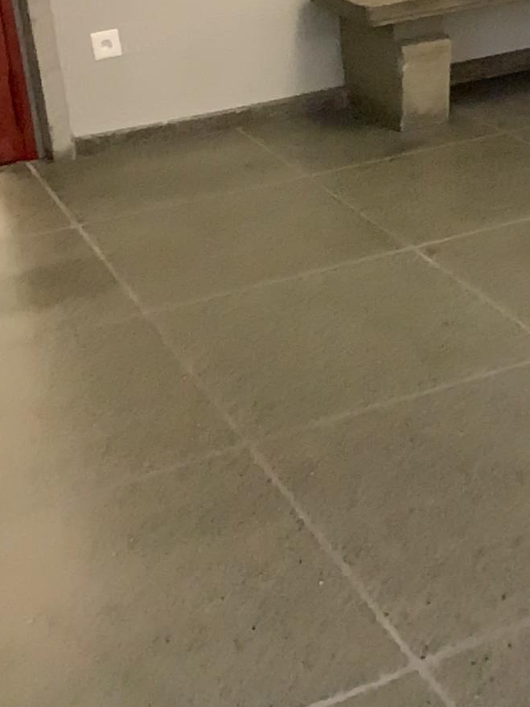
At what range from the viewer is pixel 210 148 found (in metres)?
4.07

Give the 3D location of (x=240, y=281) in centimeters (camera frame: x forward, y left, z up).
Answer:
(308, 6, 17)

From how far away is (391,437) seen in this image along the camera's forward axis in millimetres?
2371

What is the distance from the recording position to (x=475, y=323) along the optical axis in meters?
2.76

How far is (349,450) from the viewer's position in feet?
7.70

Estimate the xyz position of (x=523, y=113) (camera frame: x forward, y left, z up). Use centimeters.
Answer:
(411, -85, 79)

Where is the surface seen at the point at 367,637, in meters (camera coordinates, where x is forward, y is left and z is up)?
(1.88, -0.15, -0.40)

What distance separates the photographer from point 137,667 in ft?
6.18

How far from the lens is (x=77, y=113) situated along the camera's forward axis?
4122mm

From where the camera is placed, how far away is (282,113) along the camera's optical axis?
4.33 m

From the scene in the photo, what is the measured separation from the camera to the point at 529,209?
10.9 ft

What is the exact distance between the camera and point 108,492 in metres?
2.31
